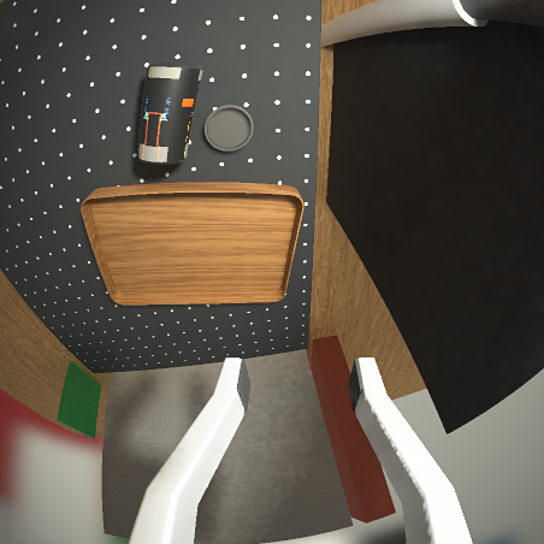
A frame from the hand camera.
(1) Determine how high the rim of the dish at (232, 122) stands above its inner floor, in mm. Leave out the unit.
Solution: 9
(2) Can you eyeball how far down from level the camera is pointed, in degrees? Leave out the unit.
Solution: 48
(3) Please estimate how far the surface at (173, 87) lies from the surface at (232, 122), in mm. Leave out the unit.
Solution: 105
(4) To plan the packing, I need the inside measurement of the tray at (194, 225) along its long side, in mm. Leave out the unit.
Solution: 339
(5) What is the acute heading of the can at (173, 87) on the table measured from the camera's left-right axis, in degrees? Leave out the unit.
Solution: 76
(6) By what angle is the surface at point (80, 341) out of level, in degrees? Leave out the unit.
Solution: 0
